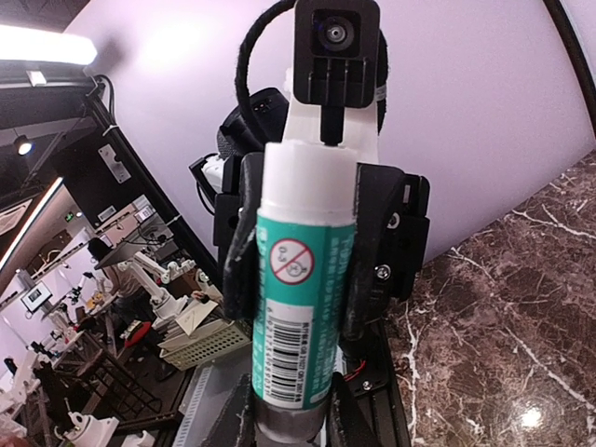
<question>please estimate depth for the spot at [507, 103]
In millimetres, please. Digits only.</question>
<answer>537</answer>
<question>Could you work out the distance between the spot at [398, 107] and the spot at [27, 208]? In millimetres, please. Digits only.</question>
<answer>5225</answer>
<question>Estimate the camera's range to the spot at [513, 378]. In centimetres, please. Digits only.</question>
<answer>30</answer>
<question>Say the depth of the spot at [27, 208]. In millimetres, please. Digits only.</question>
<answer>3709</answer>
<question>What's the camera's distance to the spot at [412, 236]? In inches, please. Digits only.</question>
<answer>6</answer>
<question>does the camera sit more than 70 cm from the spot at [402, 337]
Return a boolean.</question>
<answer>false</answer>
